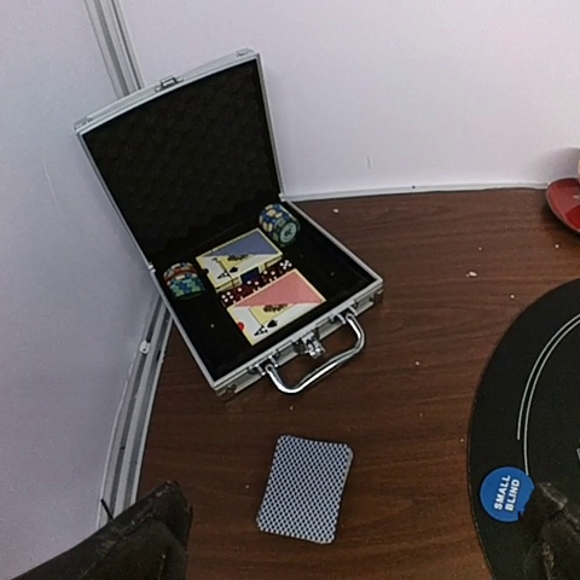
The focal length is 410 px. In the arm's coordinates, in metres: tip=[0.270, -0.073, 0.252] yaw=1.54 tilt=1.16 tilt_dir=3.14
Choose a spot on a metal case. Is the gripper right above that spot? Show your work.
Metal case: at (300, 337)
Spot straight below the gripper: (369, 575)
Gap right in the picture ≈ -0.064 m
Gap up in the picture ≈ 0.213 m
Picture right, in the arm's axes = (cos(yaw), sin(yaw)) = (cos(1.54), sin(1.54)) = (0.031, 1.000)
Picture up, in the arm's axes = (-sin(yaw), cos(yaw)) = (-1.000, 0.031)
Move = gap right * picture right + gap up * picture up = -0.064 * (0.031, 1.000) + 0.213 * (-1.000, 0.031) = (-0.215, -0.057) m
New position = tip + move = (0.270, -0.073) + (-0.215, -0.057) = (0.055, -0.130) m
Distance to move = sqrt((-0.215)^2 + (-0.057)^2) = 0.222 m
Lined up (within 0.02 m)? 0.222 >= 0.02, so no
